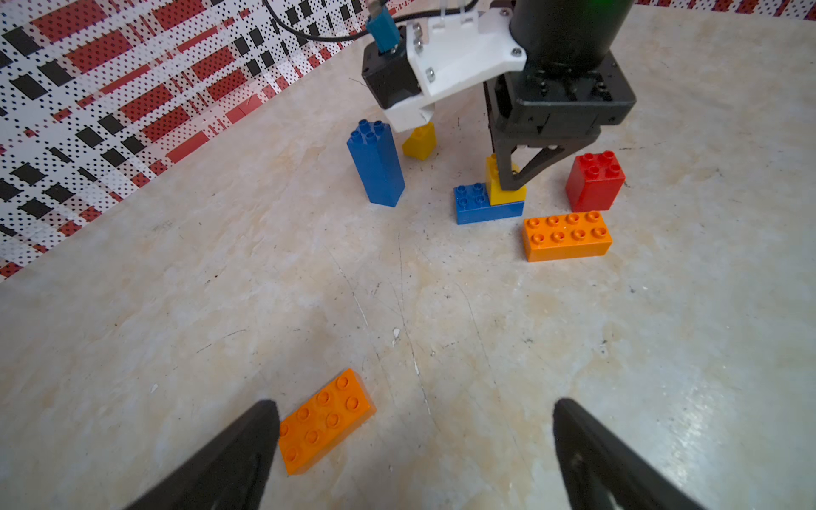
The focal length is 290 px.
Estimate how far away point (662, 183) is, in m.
0.273
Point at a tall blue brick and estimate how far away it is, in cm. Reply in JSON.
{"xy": [375, 166], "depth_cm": 27.8}
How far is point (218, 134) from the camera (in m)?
0.470
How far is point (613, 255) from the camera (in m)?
0.243
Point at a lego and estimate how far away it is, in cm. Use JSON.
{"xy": [472, 207], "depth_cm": 27.2}
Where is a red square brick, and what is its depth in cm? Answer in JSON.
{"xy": [595, 181], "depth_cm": 24.2}
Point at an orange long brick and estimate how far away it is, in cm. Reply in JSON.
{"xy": [568, 236], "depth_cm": 23.8}
